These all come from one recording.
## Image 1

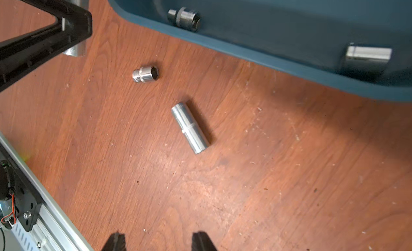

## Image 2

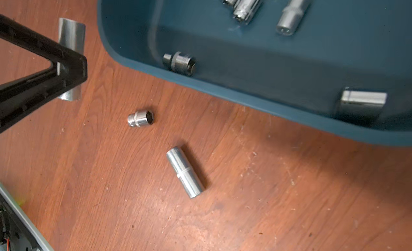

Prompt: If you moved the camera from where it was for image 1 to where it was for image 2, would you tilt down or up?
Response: up

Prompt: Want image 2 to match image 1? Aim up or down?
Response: down

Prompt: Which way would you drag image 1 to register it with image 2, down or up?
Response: down

